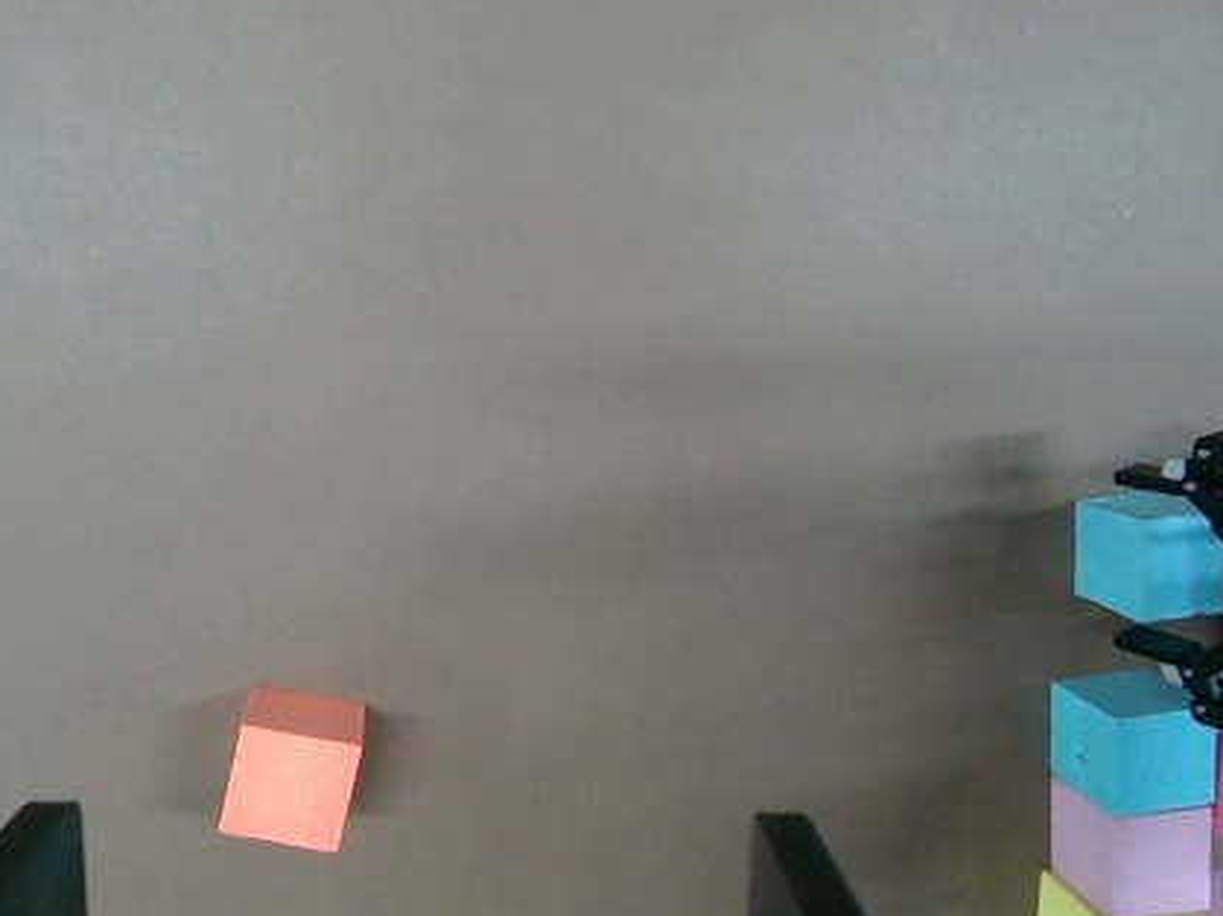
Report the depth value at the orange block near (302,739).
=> About 22.6 in from the camera.
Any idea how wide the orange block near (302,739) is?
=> Around 2.3 in, I'd say.
